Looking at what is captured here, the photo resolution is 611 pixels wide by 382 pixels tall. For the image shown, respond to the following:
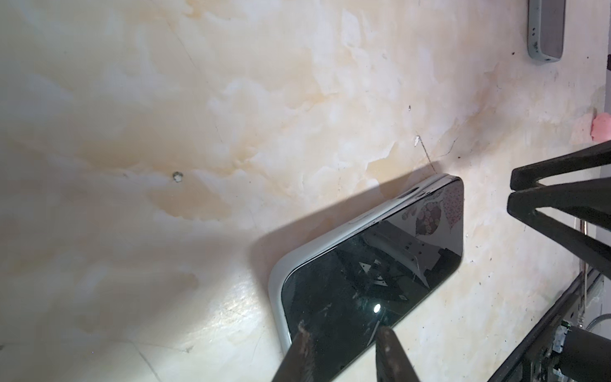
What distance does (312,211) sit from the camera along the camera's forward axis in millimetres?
143

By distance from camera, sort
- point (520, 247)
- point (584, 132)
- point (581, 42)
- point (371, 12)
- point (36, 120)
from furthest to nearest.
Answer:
point (584, 132)
point (581, 42)
point (520, 247)
point (371, 12)
point (36, 120)

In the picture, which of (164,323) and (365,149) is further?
(365,149)

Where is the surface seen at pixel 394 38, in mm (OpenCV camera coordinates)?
(55, -86, 162)

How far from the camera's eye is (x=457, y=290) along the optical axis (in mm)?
218

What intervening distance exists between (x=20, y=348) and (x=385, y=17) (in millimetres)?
202

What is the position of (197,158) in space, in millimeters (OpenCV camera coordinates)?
(-41, -12, 116)

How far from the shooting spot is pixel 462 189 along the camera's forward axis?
0.598 feet

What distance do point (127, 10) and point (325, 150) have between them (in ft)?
0.29

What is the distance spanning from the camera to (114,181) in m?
0.10

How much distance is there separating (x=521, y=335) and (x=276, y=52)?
15.30 inches

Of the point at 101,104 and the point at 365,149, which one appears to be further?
the point at 365,149

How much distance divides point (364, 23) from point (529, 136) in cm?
24.3

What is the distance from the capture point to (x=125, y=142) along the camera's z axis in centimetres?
10.5

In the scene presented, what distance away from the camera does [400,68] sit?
0.17 m

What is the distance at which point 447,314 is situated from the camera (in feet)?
0.70

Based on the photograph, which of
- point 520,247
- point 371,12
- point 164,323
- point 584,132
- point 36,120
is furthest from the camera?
point 584,132

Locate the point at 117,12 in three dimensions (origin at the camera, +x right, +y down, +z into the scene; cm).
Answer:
(-6.1, -5.5, 10.1)

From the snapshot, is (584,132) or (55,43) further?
(584,132)

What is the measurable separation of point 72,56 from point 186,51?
0.108 feet

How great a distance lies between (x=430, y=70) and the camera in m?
0.18

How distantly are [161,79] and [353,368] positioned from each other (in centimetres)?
17.0

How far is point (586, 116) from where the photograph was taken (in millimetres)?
373
